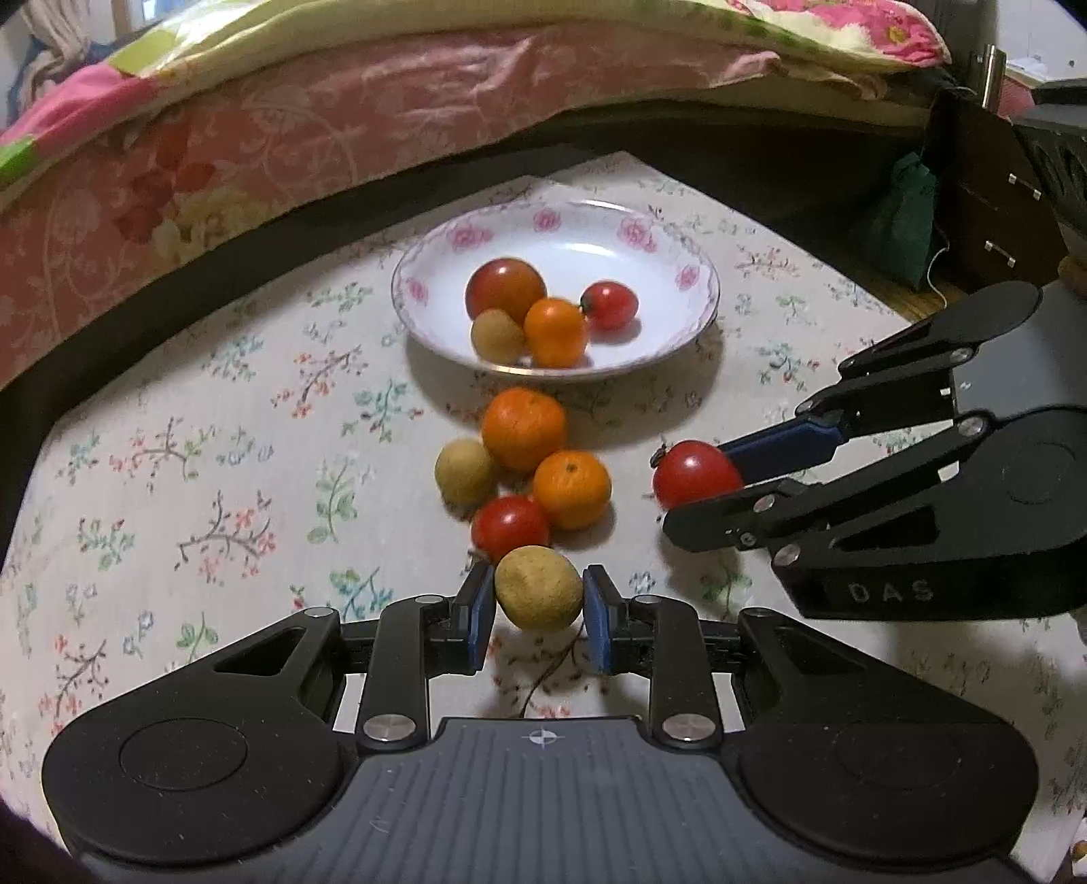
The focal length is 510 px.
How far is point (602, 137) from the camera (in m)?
0.393
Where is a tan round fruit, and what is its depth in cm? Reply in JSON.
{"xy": [536, 587], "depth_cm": 13.1}
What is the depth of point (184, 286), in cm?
27.4
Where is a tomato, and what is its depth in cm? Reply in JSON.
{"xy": [509, 528], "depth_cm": 17.6}
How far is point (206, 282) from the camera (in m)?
0.284
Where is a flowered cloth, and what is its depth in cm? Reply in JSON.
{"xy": [203, 443], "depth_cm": 22.9}
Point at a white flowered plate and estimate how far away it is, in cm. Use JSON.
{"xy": [578, 239], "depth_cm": 31.5}
